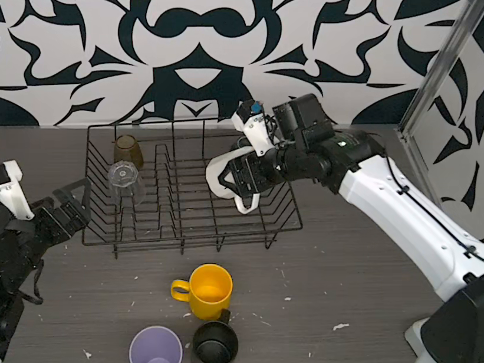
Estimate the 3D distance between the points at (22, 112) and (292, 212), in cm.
77.8
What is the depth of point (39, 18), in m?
1.023
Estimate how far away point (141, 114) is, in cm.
125.8
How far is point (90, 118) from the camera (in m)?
1.257
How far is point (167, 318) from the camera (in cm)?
89.9
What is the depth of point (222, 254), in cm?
98.6
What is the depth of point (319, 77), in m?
1.161
